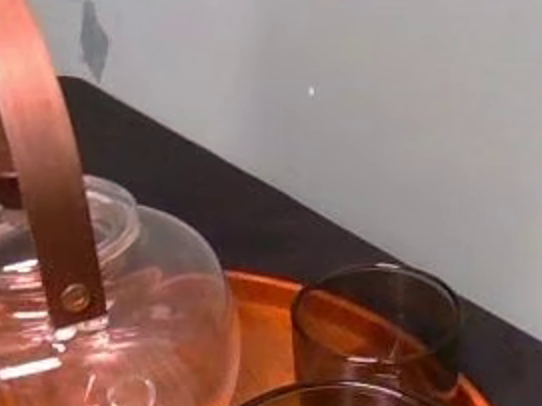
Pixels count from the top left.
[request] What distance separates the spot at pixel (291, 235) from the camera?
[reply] roughly 539mm
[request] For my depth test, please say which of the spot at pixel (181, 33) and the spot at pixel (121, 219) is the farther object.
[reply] the spot at pixel (181, 33)
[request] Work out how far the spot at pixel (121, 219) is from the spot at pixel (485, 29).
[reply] roughly 208mm
